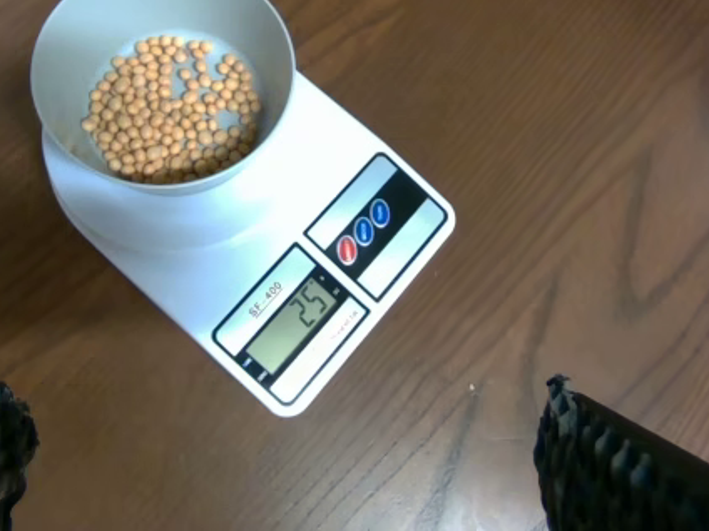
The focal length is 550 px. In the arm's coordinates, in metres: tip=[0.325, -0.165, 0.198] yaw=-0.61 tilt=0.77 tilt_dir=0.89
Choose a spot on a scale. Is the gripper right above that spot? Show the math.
Scale: at (323, 129)
Going straight down, the gripper lands at: (258, 409)
Offset right in the picture ≈ 0.033 m
Offset up in the picture ≈ 0.154 m
Picture right, in the arm's axes = (cos(yaw), sin(yaw)) = (cos(-0.61), sin(-0.61)) = (0.820, -0.573)
Picture up, in the arm's axes = (-sin(yaw), cos(yaw)) = (0.573, 0.820)
Move = offset right * picture right + offset up * picture up = 0.033 * (0.820, -0.573) + 0.154 * (0.573, 0.820) = (0.115, 0.107) m
Goal = tip + move = (0.325, -0.165) + (0.115, 0.107) = (0.440, -0.058) m
Distance to move = sqrt(0.115^2 + 0.107^2) = 0.157 m
Lined up (within 0.02 m)? 0.157 >= 0.02, so no
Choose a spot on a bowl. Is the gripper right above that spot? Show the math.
Bowl: at (166, 114)
Going straight down, the gripper lands at: (258, 409)
Offset right in the picture ≈ -0.052 m
Offset up in the picture ≈ 0.146 m
Picture right, in the arm's axes = (cos(yaw), sin(yaw)) = (cos(-0.61), sin(-0.61)) = (0.820, -0.573)
Picture up, in the arm's axes = (-sin(yaw), cos(yaw)) = (0.573, 0.820)
Move = offset right * picture right + offset up * picture up = -0.052 * (0.820, -0.573) + 0.146 * (0.573, 0.820) = (0.041, 0.150) m
Goal = tip + move = (0.325, -0.165) + (0.041, 0.150) = (0.366, -0.015) m
Distance to move = sqrt(0.041^2 + 0.150^2) = 0.156 m
Lined up (within 0.02 m)? 0.156 >= 0.02, so no
